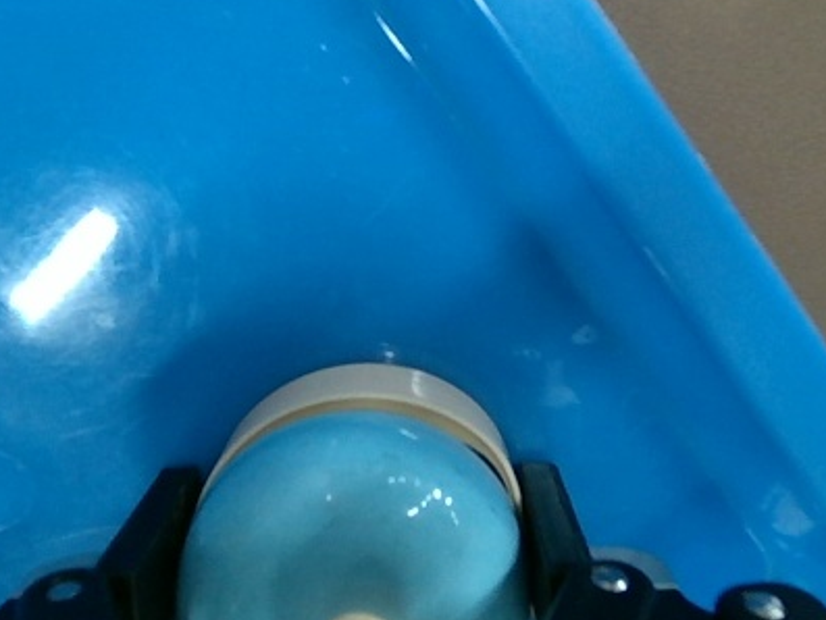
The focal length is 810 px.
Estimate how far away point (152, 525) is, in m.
0.131
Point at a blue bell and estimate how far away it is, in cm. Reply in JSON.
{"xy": [356, 546], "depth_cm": 10.8}
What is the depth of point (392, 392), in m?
0.133
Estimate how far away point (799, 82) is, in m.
0.147
